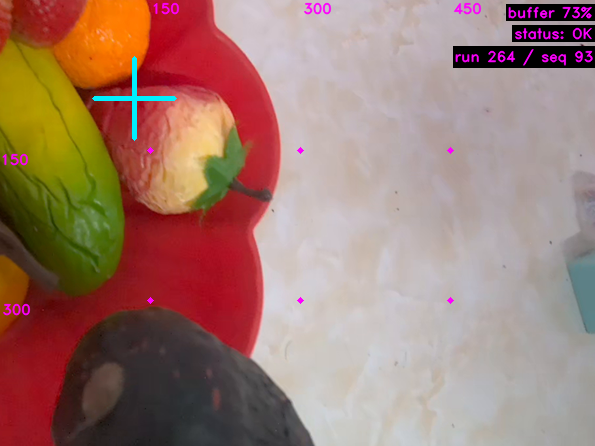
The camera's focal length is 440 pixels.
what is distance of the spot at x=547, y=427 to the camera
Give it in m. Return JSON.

{"estimate_m": 0.395}

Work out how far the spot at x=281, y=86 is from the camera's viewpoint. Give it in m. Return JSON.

{"estimate_m": 0.281}

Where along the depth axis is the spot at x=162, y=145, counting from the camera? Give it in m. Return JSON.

{"estimate_m": 0.157}

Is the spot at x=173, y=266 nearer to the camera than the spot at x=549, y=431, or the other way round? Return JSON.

{"estimate": "spot at x=173, y=266"}

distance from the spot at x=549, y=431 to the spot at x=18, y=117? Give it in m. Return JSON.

{"estimate_m": 0.424}

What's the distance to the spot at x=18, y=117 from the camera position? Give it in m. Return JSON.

{"estimate_m": 0.133}

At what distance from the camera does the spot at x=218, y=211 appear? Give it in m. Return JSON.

{"estimate_m": 0.195}

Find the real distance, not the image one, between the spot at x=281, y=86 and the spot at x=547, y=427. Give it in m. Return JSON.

{"estimate_m": 0.319}

